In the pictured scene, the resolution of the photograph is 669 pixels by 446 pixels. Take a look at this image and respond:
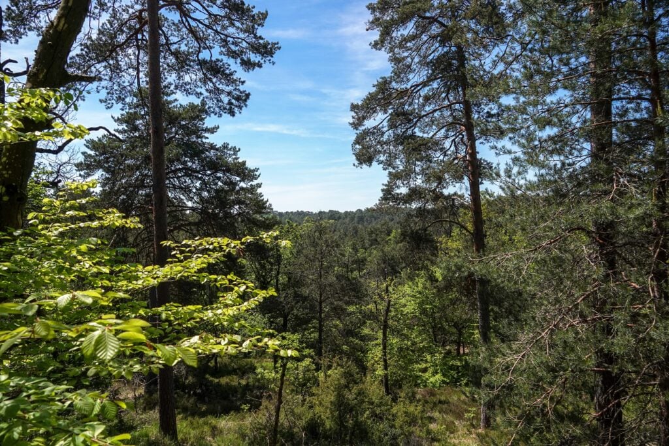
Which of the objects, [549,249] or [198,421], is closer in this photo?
[549,249]

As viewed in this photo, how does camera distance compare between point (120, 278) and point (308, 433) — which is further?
point (308, 433)

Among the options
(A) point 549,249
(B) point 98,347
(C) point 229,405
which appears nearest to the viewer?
(B) point 98,347

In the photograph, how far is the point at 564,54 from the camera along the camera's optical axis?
4.14 metres

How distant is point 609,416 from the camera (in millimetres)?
4309

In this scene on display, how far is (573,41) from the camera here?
3963mm

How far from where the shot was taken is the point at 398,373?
15.9 m

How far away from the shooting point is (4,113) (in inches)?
96.4

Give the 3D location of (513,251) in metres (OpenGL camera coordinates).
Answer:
(2.72, -0.43, -4.84)

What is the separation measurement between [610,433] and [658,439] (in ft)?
1.45

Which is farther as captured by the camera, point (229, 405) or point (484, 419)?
point (229, 405)

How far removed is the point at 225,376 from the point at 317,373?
8202mm

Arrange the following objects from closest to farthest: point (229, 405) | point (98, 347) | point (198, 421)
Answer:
point (98, 347), point (198, 421), point (229, 405)

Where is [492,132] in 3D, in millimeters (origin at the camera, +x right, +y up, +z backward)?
(2615, 1488, -5242)

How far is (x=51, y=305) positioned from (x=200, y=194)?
23.2 ft

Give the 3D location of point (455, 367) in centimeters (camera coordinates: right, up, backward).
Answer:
(706, -850, -1861)

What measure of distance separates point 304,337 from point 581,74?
1462cm

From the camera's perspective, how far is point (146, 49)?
7090 millimetres

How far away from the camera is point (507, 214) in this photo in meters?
4.94

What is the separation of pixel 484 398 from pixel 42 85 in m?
7.17

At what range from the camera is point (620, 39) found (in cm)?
374

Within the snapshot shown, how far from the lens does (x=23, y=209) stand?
3.61m

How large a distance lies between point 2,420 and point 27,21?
7385mm
